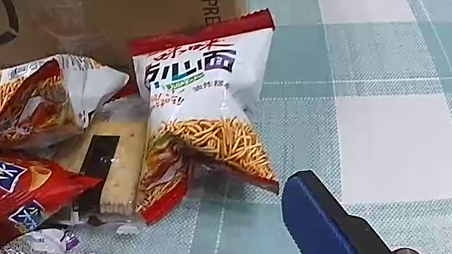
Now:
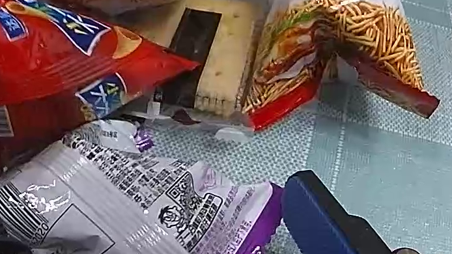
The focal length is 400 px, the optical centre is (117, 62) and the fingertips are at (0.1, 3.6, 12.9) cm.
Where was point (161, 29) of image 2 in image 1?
[74, 156]
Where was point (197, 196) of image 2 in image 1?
out of view
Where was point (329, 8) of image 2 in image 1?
[175, 131]
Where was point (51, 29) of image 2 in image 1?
out of view
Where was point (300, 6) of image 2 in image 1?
[156, 132]
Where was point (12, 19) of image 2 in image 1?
out of view
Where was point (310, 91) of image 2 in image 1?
[184, 188]
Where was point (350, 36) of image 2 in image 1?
[197, 148]
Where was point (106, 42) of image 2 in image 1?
[23, 180]
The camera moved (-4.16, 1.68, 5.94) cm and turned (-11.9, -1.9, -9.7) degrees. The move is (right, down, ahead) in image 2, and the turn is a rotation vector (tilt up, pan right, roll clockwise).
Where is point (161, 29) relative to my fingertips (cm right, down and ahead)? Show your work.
In image 1: (74, 156)
Lens distortion: small
Corrected for the turn = (74, 156) rotated by (11.9, 1.9, 9.7) degrees = (80, 64)
Parallax in x = 80 - 161 = -81 px
Pixels from centre = 80 - 117 = -37 px
Depth = (focal length · move right - pixels from centre · move ahead) / parallax = (400 · (-4.16) - (-37) · 5.94) / (-81) = (-1664 - (-219.78)) / (-81) = -1444.22 / (-81) = 17.8 cm
Right of the camera = (x - centre x) · depth / focal length = (161 - 117) · 17.8 / 400 = 2.0 cm
Down from the camera = (y - centre y) · depth / focal length = (29 - 62) · 17.8 / 400 = -1.5 cm
From the fingertips = (right, down, depth) - fingertips = (2.0, -1.5, 17.8) - (0.1, 3.6, 12.9) = (1.9, -5.1, 4.9) cm
Between the fingers? no
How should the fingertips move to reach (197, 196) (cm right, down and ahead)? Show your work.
In image 1: out of view, so can't triangulate
Estimated depth ≈ 10.4 cm
Right of the camera ≈ 2.2 cm
Down from the camera ≈ 3.7 cm
From the fingertips = (right, down, depth) - fingertips = (2.2, 3.7, 10.4) - (0.1, 3.6, 12.9) = (2.1, 0.1, -2.5) cm
Between the fingers? maybe
